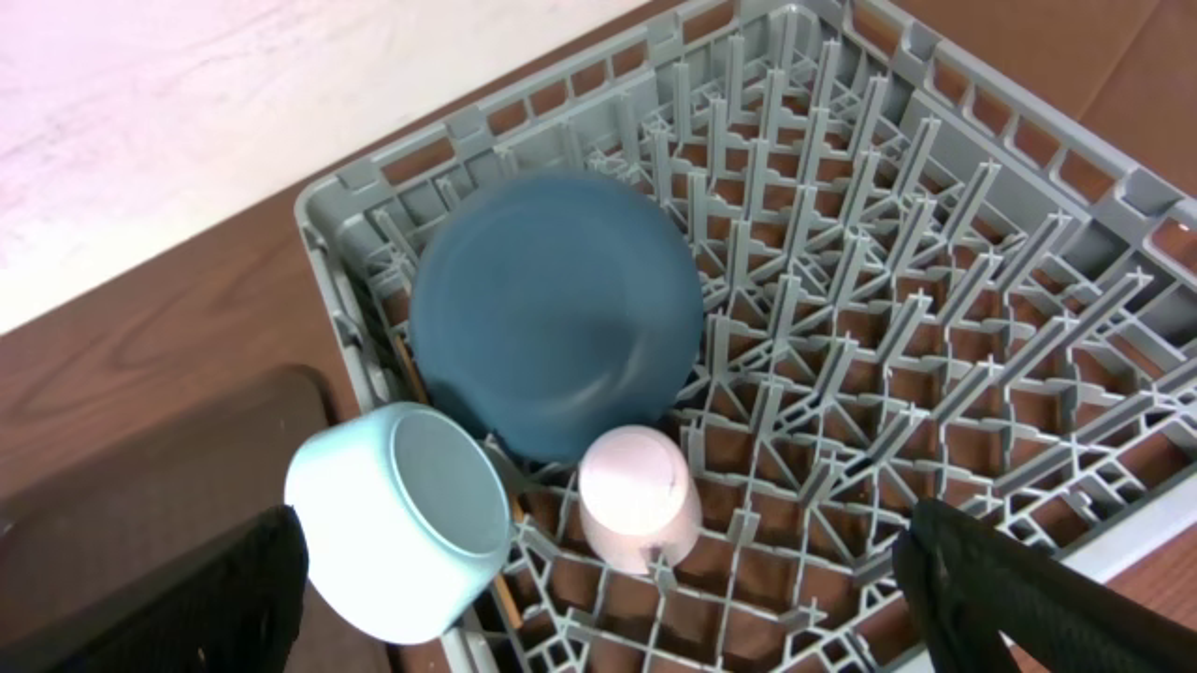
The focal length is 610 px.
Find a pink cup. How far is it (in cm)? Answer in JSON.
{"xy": [636, 496], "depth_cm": 30.6}
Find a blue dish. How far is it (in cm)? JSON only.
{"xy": [552, 307], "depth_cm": 36.1}
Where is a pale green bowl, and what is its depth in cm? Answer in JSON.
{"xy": [404, 524], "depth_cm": 25.9}
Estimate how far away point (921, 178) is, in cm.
48.3
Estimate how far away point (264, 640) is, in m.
0.084
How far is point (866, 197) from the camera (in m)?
0.467
